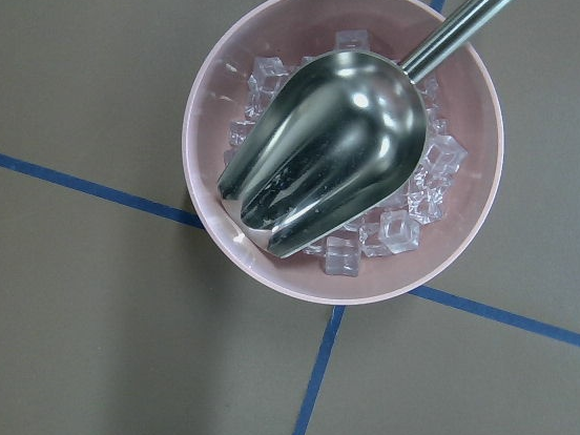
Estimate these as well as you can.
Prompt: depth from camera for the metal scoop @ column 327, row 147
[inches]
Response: 12.0 inches from the camera.

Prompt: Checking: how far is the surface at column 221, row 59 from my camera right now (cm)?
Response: It's about 30.6 centimetres away.

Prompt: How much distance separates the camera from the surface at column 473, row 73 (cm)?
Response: 31.2 centimetres.

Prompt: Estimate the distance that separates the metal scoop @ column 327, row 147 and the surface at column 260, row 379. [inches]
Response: About 8.2 inches, straight-line.

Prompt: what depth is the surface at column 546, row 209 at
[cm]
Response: 40.2 centimetres.

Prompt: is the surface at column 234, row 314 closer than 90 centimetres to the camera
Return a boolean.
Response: true

